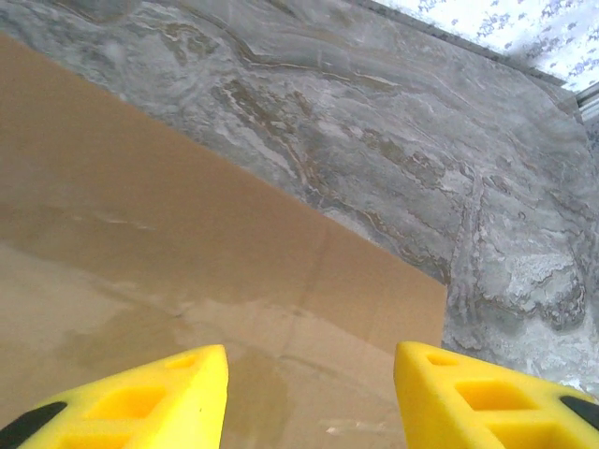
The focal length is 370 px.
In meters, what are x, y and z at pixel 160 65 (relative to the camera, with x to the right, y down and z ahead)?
(-0.132, -0.146, 0.335)

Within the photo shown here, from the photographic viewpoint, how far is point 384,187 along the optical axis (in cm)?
40.5

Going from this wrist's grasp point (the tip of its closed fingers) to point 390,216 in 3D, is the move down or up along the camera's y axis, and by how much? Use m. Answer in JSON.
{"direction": "up", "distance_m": 0.044}

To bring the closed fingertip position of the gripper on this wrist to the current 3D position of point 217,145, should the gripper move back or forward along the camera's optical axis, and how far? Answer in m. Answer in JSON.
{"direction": "forward", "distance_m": 0.243}

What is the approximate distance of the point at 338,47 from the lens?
0.441 metres

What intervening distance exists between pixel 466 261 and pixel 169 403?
42.1 centimetres

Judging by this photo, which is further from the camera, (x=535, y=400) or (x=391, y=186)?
(x=391, y=186)

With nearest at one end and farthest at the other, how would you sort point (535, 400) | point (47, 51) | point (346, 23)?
point (535, 400) → point (47, 51) → point (346, 23)

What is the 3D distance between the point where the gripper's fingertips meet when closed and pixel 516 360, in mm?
418

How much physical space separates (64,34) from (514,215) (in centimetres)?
53.7

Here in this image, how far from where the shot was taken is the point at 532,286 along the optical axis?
46.1 centimetres

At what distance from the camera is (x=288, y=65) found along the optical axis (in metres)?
0.399

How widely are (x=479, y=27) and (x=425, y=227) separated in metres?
0.357

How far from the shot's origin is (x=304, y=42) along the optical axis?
1.377 feet

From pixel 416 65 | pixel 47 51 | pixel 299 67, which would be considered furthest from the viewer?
pixel 416 65

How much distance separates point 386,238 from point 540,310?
0.786ft

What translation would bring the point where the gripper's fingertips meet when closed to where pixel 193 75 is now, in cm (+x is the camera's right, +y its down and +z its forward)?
(-10.6, -17.7, 25.3)

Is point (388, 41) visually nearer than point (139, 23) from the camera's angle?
No

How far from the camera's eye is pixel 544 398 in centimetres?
6.1

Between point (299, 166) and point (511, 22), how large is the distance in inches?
17.33

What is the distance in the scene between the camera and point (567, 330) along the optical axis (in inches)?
18.31

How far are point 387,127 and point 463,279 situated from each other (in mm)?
197

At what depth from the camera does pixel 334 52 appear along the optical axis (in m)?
0.435

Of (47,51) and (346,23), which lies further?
(346,23)

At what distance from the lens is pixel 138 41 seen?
33.2 cm

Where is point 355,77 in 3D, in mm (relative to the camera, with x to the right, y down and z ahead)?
(61, -177, 438)

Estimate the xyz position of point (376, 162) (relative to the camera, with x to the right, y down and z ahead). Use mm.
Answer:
(81, -70, 412)
